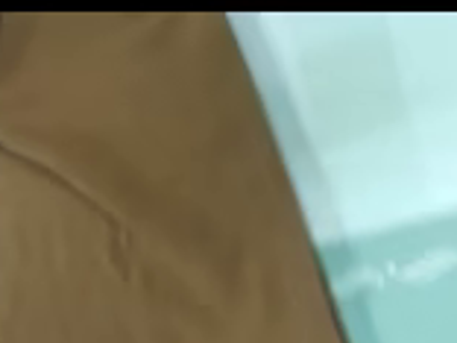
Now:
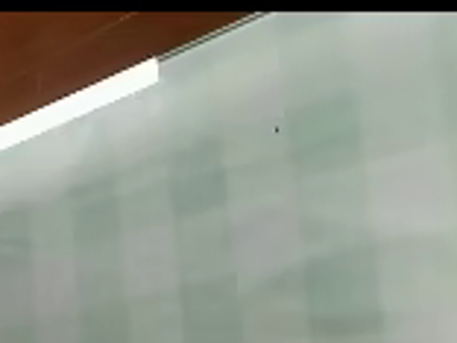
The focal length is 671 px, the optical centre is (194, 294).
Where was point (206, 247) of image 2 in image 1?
out of view
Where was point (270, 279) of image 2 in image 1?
out of view
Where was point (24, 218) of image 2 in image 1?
out of view
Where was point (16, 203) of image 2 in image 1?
out of view
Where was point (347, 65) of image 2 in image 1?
out of view
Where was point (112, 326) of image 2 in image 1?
out of view
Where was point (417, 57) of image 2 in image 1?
out of view
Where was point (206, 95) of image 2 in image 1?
out of view
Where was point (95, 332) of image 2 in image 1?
out of view
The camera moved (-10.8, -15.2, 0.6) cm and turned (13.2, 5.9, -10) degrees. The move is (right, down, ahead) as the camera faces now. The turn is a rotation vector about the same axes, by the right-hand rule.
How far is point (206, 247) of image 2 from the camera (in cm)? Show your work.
Match in image 1: out of view, so can't triangulate
Depth by eye ≈ 38.8 cm
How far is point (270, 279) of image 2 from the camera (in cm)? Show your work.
Match in image 1: out of view, so can't triangulate
Depth by eye ≈ 36.4 cm
